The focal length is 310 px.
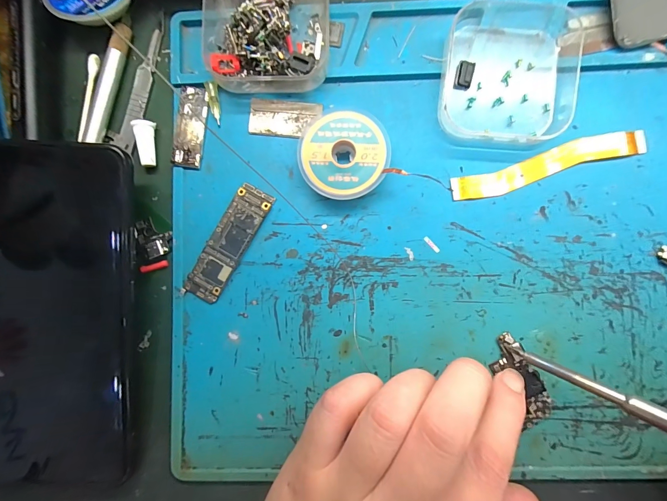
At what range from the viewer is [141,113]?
169mm

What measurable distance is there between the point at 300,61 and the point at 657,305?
22.2 centimetres

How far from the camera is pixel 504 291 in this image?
16.1cm

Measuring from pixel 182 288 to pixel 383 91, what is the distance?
0.494ft

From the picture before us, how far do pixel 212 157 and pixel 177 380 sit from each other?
0.392 ft

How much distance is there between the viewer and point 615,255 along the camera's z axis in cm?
16.0

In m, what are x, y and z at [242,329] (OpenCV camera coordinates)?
(-0.048, 0.042, 0.164)

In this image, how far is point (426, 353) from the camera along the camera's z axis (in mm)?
161

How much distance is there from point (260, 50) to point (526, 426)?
0.751 feet

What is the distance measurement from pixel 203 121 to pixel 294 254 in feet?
0.285

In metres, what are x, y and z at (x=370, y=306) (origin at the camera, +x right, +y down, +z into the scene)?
(0.020, 0.029, 0.163)

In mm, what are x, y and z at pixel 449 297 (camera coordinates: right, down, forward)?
(61, 25, 162)

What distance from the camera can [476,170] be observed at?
0.165m

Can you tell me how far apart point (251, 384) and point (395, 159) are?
0.461ft

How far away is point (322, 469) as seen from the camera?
0.127 metres

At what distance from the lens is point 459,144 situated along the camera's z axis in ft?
0.541

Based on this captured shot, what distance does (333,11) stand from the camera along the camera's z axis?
6.51 inches

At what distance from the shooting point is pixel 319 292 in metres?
0.164
